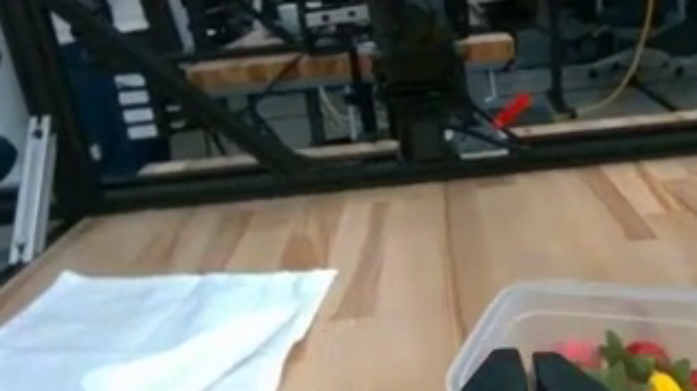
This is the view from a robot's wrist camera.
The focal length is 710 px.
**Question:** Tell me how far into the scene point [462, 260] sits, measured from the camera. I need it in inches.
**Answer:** 22

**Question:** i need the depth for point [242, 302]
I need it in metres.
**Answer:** 0.54

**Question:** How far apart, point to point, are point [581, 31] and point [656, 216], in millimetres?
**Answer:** 4505

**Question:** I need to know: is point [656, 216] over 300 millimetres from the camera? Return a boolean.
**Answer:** True

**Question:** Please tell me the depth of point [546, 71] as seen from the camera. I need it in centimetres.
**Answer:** 478

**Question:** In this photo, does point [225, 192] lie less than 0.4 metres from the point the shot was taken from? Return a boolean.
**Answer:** False

